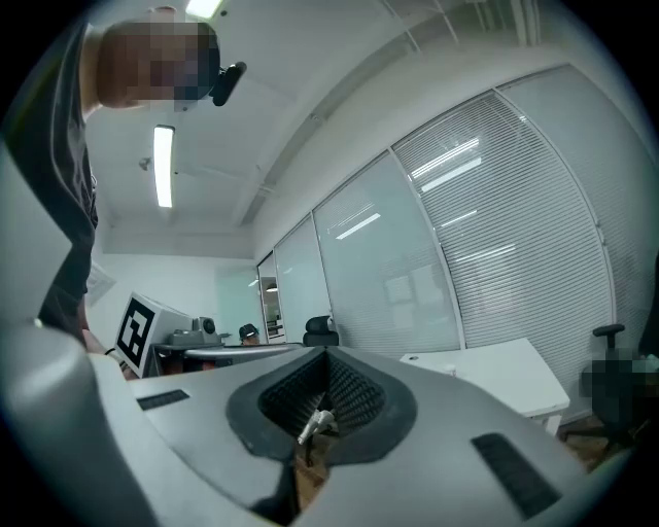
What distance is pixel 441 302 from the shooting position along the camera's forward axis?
834mm

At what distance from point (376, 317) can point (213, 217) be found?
138.13 inches

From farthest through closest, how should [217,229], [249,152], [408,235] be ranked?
1. [217,229]
2. [249,152]
3. [408,235]

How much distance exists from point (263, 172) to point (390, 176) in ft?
6.16

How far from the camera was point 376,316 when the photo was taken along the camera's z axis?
1.16 metres

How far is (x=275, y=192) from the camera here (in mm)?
2430

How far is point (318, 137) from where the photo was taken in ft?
5.62

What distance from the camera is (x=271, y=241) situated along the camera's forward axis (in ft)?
8.18

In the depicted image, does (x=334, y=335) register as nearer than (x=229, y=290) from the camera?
Yes

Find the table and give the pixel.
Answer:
(493, 375)

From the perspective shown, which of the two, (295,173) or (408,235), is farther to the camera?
(295,173)

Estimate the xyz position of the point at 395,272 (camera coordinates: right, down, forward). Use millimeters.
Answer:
(478, 44, 1064)

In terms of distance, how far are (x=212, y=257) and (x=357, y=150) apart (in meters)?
2.94

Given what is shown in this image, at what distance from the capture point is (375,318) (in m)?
1.17

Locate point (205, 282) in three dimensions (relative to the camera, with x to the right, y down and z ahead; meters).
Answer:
(-2.187, 0.290, 2.333)

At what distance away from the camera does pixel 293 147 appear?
76.30 inches

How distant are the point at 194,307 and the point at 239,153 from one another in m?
2.48

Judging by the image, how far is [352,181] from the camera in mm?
1349
